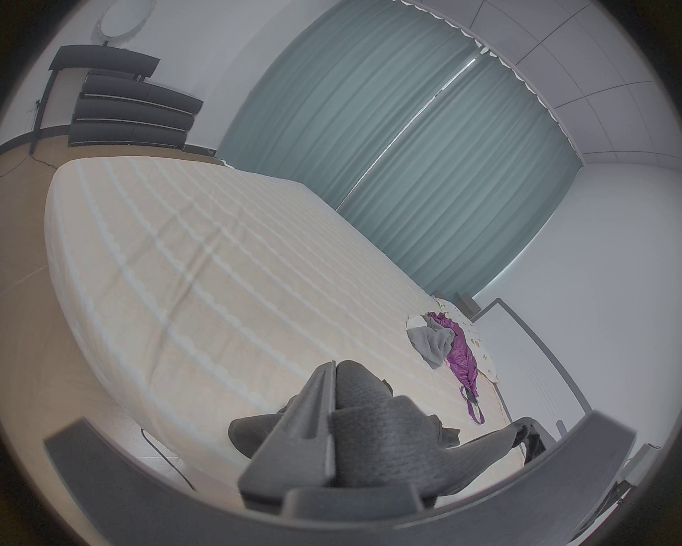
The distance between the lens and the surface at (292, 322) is 33.2 cm.
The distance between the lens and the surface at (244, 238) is 40.7 cm.
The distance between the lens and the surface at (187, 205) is 33.6 cm.
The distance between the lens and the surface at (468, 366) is 64.9 cm.
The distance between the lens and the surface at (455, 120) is 117.4 cm.
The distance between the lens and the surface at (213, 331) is 21.6 cm.
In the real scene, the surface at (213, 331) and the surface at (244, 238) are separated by 25.7 cm, point to point.
